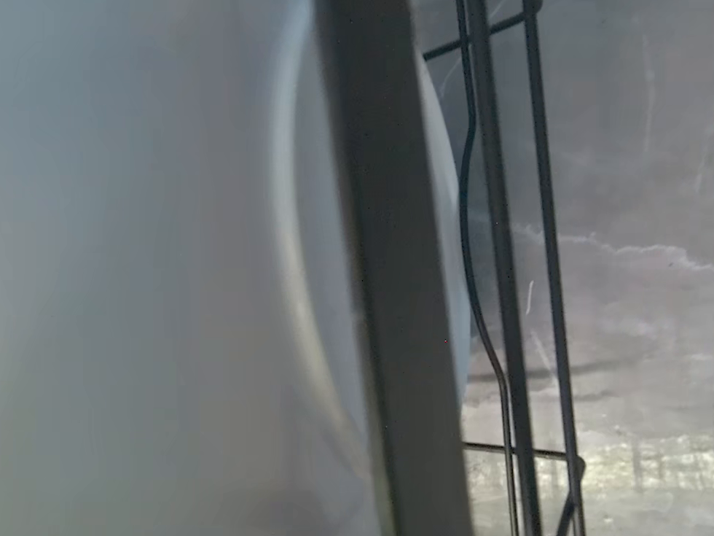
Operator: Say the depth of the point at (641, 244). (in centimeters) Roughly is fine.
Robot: approximately 16 cm
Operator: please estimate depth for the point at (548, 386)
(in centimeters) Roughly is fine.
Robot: approximately 18 cm
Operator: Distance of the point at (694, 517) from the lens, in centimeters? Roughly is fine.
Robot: approximately 15 cm
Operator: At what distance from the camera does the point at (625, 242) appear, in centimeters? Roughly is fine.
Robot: approximately 16 cm
